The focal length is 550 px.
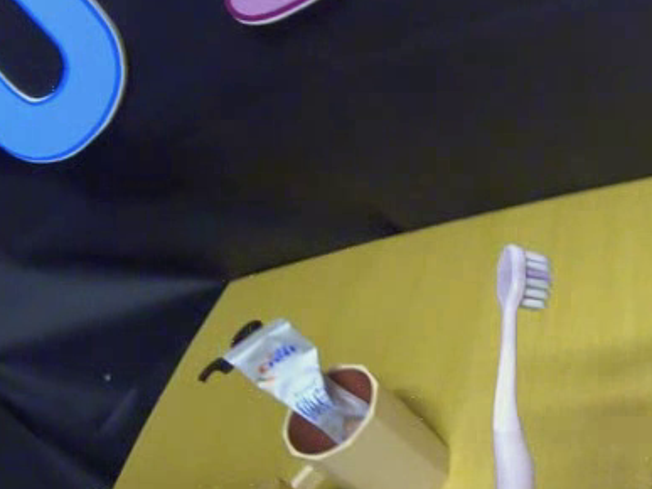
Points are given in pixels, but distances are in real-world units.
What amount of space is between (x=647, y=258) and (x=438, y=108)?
23.3 centimetres

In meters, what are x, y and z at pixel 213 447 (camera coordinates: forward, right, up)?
(0.518, -0.129, -0.228)

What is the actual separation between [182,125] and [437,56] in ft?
0.857

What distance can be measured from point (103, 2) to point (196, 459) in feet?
1.649

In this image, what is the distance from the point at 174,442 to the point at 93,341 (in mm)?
344

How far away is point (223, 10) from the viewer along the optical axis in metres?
0.407

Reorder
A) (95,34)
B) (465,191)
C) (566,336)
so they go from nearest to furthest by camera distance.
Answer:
(566,336), (95,34), (465,191)

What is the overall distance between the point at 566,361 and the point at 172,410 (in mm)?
455

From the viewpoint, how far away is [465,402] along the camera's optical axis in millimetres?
372

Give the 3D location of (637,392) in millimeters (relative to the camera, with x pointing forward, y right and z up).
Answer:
(292, 197, -107)

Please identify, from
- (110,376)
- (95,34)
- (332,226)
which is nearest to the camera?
(95,34)

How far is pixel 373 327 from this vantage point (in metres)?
0.517

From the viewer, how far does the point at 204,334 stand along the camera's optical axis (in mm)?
701

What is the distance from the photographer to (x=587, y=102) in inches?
15.99

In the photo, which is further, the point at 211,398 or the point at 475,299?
the point at 211,398

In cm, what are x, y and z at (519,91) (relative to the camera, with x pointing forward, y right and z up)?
(41.8, 15.3, 15.0)

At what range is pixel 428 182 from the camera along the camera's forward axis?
1.784 feet

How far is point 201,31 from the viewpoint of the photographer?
428 mm

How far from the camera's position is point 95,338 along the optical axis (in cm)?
81.2

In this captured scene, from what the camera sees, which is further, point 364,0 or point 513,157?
point 513,157

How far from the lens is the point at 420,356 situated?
0.443m

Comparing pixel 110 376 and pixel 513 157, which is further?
pixel 110 376

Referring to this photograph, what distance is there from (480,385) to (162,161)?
41.9 centimetres
